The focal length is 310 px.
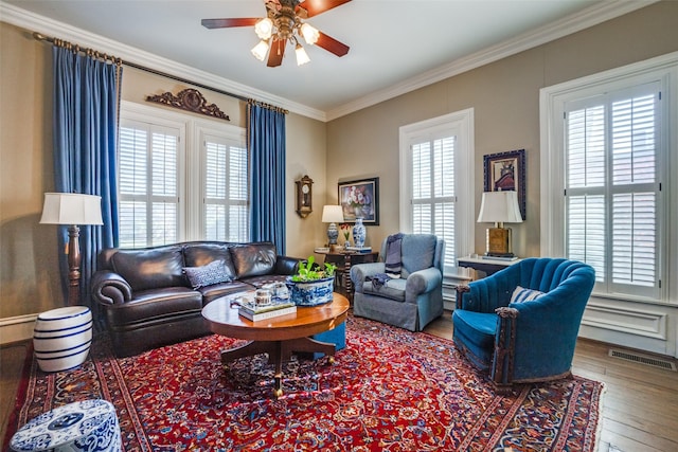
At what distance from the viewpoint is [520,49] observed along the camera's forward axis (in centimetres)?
338

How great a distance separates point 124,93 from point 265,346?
329cm

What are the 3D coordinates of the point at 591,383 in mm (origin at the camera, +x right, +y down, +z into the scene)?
(1763, 1101, 2182)

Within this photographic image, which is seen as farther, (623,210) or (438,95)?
(438,95)

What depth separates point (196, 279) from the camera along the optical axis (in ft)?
11.1

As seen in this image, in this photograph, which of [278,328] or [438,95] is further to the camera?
[438,95]

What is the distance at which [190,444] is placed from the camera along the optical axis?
162 cm

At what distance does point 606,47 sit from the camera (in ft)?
9.52

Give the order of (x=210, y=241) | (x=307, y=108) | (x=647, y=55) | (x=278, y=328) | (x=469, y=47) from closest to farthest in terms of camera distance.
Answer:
(x=278, y=328), (x=647, y=55), (x=469, y=47), (x=210, y=241), (x=307, y=108)

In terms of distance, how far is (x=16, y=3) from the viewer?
284 centimetres

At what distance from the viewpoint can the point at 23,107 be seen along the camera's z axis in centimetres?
299

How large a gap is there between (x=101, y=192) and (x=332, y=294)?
2.71 metres

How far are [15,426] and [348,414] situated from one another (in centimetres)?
186

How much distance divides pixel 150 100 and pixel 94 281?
7.27ft

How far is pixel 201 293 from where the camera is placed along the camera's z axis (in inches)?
126

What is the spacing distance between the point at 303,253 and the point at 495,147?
328 cm

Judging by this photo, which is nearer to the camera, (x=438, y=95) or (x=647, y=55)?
(x=647, y=55)

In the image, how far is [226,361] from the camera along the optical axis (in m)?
2.39

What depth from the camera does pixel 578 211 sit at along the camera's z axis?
305 centimetres

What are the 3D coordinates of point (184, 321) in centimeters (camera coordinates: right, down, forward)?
(-149, 92, 301)

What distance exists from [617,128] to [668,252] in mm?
1152

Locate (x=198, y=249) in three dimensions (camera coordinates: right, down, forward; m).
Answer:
(-1.71, 0.28, 3.81)

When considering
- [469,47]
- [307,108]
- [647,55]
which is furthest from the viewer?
[307,108]
